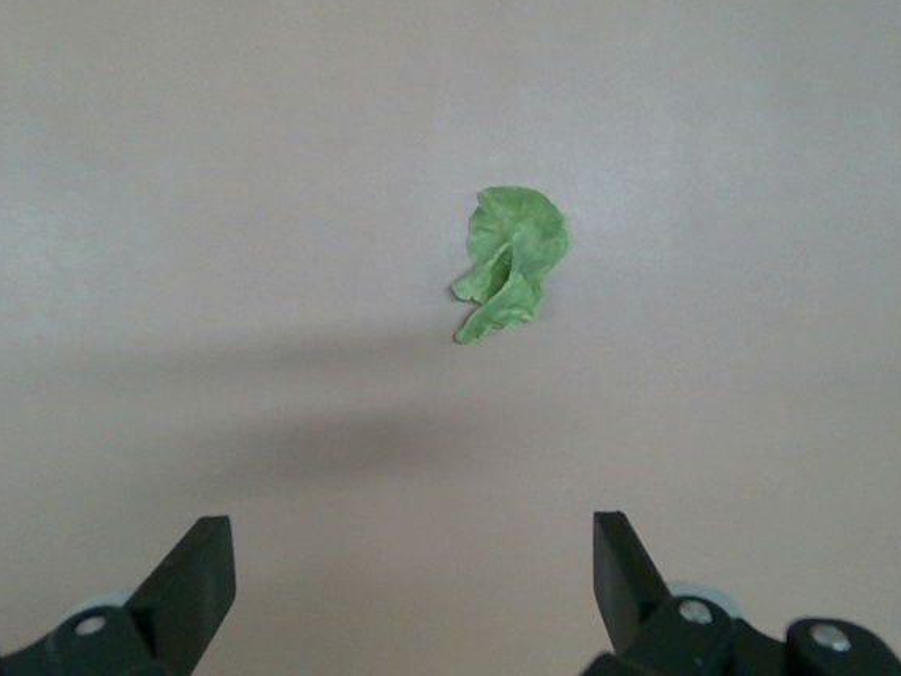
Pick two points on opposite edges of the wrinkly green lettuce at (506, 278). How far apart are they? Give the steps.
Real size: about 11.6 cm
Opposite edges: (494, 327), (530, 189)
Size in pixels = sqrt((530 - 494)^2 + (327 - 189)^2) = 143 px
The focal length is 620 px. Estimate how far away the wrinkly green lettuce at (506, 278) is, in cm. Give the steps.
Depth = focal length * real size / size in pixels = 620 * 11.6 / 143 = 50.3 cm
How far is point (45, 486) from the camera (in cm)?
52.4
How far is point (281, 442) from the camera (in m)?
0.518
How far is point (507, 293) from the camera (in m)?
0.490
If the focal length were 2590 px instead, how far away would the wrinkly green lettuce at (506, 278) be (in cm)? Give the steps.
Depth = focal length * real size / size in pixels = 2590 * 11.6 / 143 = 210.1 cm
